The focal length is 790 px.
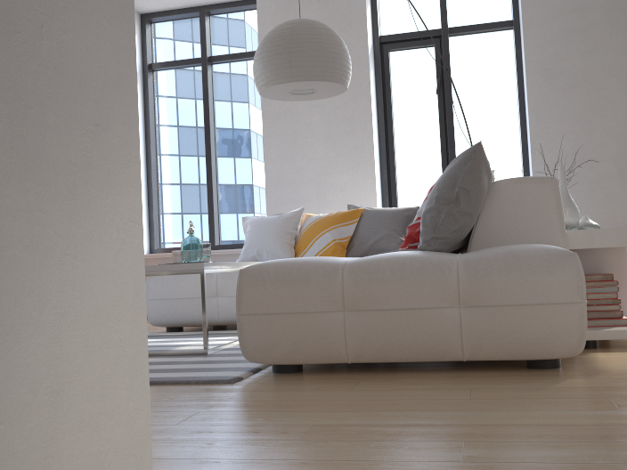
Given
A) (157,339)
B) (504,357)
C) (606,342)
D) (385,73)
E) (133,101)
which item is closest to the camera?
(133,101)

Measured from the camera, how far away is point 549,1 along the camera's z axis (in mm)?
6621

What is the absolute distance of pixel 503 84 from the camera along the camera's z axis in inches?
281

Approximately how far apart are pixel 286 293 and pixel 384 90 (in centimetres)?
476

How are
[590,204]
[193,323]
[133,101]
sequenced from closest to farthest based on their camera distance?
[133,101]
[193,323]
[590,204]

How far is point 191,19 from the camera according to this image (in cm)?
780

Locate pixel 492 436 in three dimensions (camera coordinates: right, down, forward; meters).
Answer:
(0.40, 0.45, 1.78)

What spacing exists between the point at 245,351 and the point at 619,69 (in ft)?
15.8

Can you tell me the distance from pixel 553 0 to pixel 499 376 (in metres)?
4.81

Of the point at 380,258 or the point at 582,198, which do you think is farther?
the point at 582,198

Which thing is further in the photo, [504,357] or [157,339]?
[157,339]

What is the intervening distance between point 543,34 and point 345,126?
1819mm

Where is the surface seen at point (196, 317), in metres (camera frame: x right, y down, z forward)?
(-0.78, 0.55, 5.27)

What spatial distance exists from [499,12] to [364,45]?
1.29 meters

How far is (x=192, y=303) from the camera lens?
5.26 metres

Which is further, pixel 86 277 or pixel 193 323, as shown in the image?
pixel 193 323

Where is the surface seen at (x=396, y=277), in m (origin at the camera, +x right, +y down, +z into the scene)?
(0.30, 0.15, 2.84)

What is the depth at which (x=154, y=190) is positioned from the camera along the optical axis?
305 inches

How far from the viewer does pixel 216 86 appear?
7720mm

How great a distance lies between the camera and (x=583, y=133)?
6.53m

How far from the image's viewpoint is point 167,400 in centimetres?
249

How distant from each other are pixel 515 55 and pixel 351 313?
4.88 meters

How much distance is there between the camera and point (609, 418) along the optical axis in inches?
75.5
